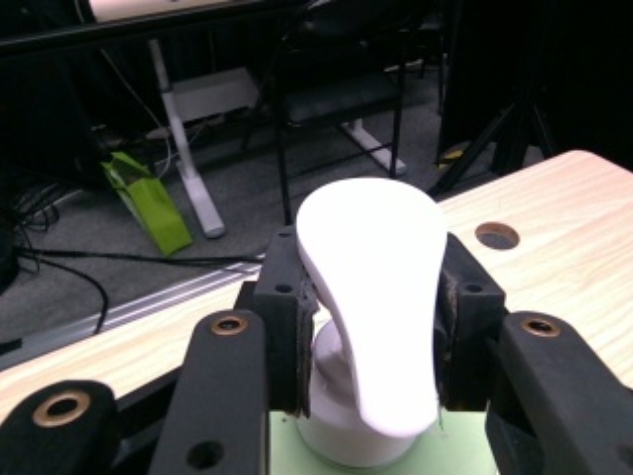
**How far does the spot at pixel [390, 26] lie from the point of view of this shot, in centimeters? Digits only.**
115.8

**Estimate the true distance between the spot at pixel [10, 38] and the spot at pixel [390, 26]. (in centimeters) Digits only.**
86.9

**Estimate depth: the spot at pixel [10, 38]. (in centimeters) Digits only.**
77.0

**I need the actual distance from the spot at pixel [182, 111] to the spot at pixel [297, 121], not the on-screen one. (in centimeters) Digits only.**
57.1

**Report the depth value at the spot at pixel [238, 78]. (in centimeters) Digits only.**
156.9

